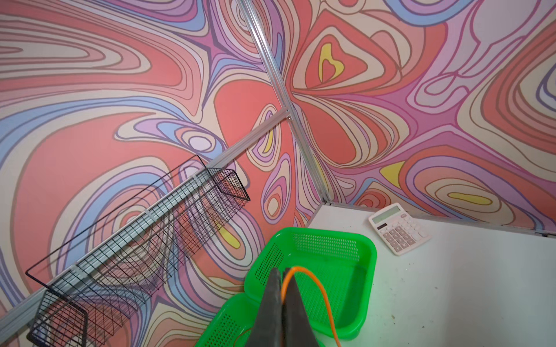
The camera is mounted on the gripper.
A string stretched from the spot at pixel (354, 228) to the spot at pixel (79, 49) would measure 90.9 cm.
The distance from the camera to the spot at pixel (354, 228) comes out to 73.8 cm.
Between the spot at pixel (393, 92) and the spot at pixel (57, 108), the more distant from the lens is the spot at pixel (393, 92).
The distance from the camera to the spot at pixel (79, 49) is 42.6 cm.
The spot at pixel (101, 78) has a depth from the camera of 44.9 cm.
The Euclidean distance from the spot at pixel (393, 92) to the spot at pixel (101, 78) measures 73.6 cm.
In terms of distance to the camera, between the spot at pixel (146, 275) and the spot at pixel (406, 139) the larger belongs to the spot at pixel (406, 139).
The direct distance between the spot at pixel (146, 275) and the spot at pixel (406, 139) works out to 81.1 cm.
